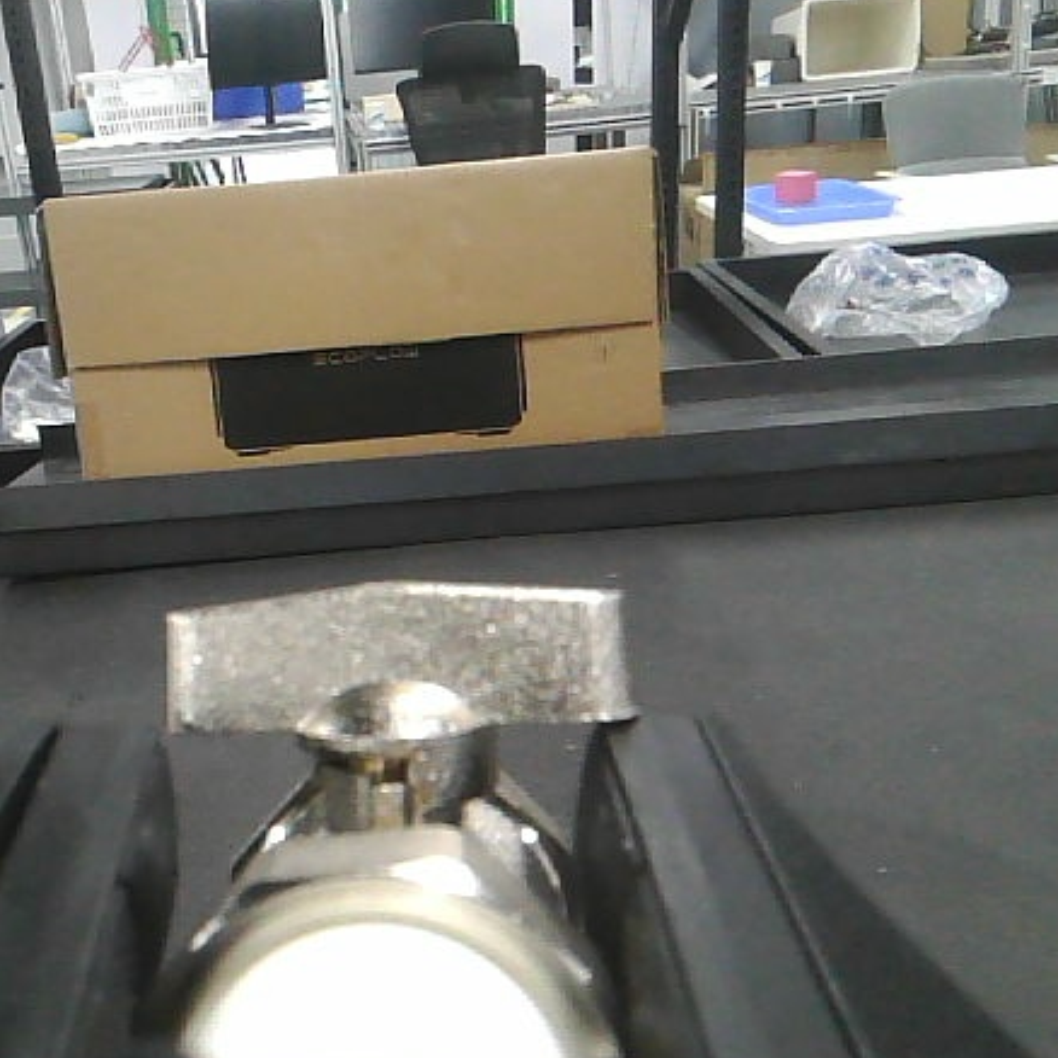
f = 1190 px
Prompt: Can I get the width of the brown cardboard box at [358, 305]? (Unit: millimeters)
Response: The brown cardboard box at [358, 305] is roughly 211 mm across.

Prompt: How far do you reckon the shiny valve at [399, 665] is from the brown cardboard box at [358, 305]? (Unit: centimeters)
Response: A straight line from the shiny valve at [399, 665] to the brown cardboard box at [358, 305] would be 79.6 cm long.

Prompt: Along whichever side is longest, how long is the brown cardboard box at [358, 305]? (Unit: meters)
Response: The maximum extent of the brown cardboard box at [358, 305] is roughly 0.458 m.

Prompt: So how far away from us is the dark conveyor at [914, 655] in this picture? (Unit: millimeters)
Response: The dark conveyor at [914, 655] sits 738 mm from the camera.

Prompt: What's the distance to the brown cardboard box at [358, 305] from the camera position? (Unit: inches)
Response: From where the picture was taken, the brown cardboard box at [358, 305] is about 35.1 in away.

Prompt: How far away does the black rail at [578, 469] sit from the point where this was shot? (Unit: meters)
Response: Seen from the camera, the black rail at [578, 469] lies at a depth of 0.911 m.

